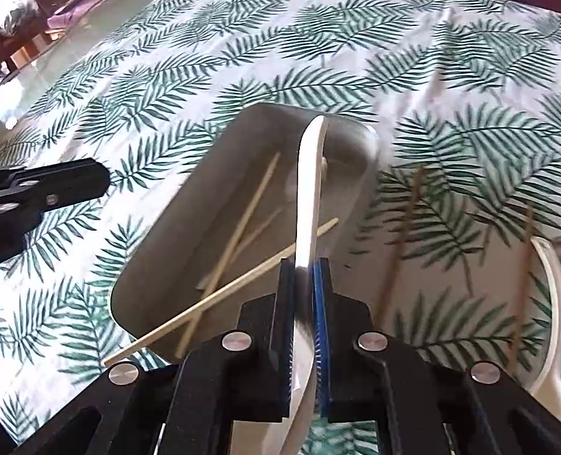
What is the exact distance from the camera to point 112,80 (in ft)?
1.551

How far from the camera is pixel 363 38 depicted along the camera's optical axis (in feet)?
1.333

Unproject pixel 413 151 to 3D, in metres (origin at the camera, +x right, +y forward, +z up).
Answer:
(0.117, 0.299, 0.066)

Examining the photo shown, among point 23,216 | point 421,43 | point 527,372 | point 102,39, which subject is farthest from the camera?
point 102,39

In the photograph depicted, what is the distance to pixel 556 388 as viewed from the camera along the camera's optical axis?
17.3 centimetres

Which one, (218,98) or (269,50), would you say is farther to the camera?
(269,50)

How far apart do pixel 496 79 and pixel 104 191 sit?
15.50 inches

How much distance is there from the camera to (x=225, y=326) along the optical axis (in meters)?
0.252

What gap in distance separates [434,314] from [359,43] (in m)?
0.339

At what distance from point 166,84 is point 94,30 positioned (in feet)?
1.354

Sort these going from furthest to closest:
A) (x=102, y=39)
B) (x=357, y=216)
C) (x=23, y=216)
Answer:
(x=102, y=39)
(x=357, y=216)
(x=23, y=216)

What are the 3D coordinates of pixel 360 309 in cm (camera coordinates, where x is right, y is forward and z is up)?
(2.2, 9.8, -2.3)

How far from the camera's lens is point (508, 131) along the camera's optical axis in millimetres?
289

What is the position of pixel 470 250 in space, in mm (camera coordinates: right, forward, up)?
(140, 243, -20)

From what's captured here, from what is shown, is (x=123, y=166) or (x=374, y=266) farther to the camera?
(x=123, y=166)

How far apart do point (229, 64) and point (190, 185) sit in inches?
9.52

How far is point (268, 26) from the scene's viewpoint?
467 millimetres

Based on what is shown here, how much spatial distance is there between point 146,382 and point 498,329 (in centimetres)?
22.5

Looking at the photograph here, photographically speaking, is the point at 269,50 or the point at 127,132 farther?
the point at 269,50

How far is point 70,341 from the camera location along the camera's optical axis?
266 millimetres

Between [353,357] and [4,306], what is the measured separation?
382 mm

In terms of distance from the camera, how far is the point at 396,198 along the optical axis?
0.279 metres

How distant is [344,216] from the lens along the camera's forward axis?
0.886ft
